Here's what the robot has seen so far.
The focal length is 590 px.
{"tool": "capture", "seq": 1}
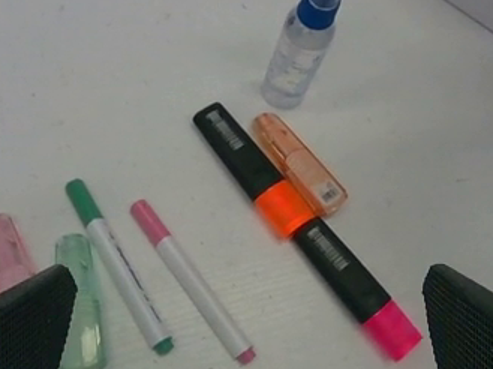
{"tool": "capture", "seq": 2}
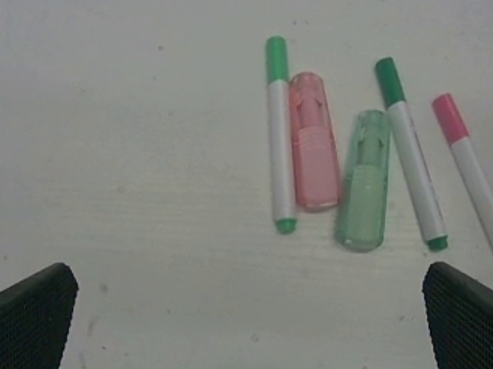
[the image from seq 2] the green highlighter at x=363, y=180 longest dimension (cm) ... 9
